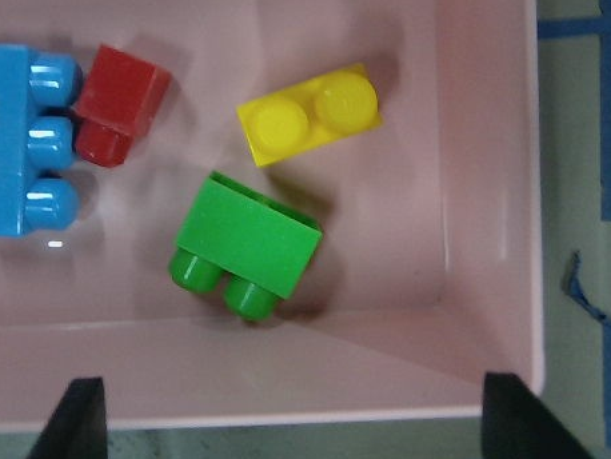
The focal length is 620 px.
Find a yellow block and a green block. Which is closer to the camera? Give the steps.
Yellow block: at (302, 118), depth ≈ 27.2 cm
Green block: at (236, 231), depth ≈ 30.2 cm
Comparison: 27.2 < 30.2
Answer: yellow block
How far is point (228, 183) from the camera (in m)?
0.325
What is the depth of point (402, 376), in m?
0.260
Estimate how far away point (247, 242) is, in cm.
30.2
